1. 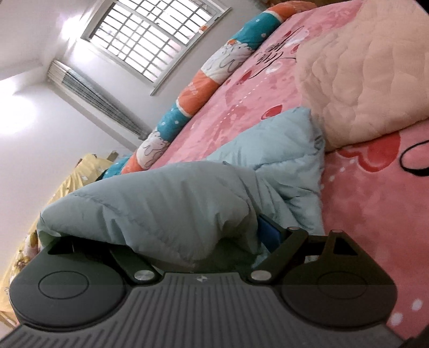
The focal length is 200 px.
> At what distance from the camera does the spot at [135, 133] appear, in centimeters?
250.3 centimetres
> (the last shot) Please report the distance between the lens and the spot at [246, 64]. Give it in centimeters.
78.0 centimetres
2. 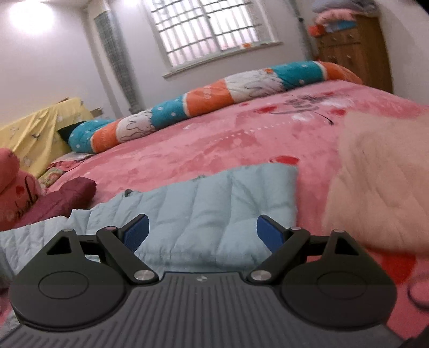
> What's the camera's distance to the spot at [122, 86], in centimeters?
201.2 centimetres
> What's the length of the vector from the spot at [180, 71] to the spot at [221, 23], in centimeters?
81.1 centimetres
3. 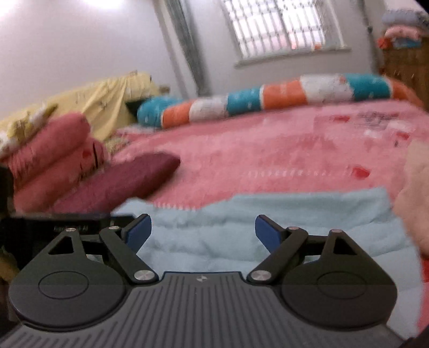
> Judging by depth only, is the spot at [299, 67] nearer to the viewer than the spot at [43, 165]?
no
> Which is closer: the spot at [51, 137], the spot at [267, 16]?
the spot at [51, 137]
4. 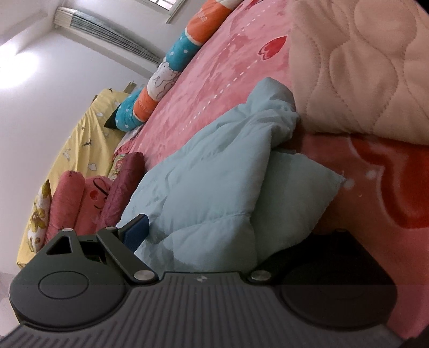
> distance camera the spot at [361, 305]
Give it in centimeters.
4.0 centimetres
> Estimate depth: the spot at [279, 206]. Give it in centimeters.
8.4 centimetres
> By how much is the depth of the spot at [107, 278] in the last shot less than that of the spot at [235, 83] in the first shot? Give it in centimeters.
65.7 centimetres
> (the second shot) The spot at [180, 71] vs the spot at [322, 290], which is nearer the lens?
the spot at [322, 290]
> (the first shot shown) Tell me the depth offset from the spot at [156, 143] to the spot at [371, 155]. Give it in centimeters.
-104.1 centimetres
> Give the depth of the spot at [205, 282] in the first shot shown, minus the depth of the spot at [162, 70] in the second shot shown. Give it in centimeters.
-197.7 centimetres
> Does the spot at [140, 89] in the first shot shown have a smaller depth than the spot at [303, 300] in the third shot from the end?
no
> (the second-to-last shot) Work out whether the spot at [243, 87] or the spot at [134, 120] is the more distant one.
the spot at [243, 87]
